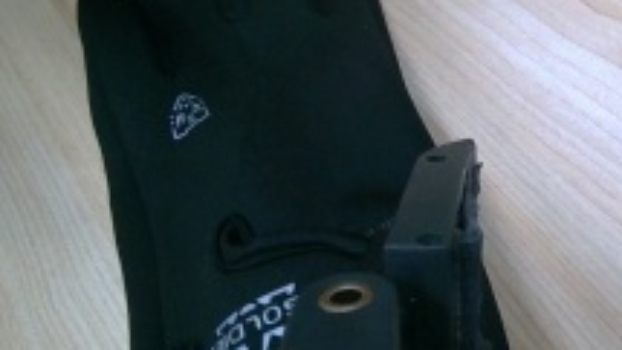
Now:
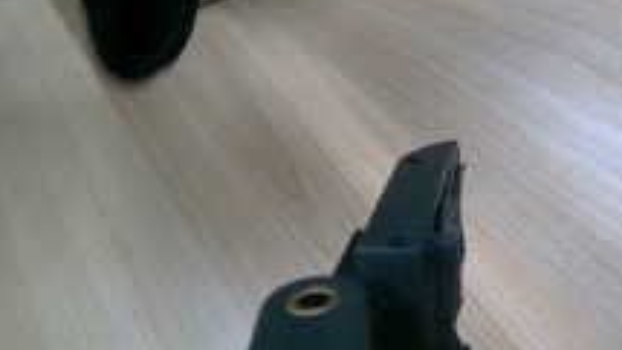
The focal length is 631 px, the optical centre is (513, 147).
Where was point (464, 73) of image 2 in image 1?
out of view
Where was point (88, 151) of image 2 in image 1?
[17, 39]
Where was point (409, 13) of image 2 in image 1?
out of view
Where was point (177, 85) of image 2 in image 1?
out of view
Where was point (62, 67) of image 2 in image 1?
out of view
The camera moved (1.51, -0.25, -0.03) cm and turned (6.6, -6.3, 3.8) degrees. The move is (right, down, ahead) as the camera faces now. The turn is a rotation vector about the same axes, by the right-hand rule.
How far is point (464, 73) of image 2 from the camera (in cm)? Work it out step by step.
Match in image 1: out of view, so can't triangulate
Depth by eye ≈ 24.7 cm
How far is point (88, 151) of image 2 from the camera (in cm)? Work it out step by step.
Match in image 1: (17, 39)
Lens distortion: too large to triangulate
Depth by eye ≈ 28.3 cm
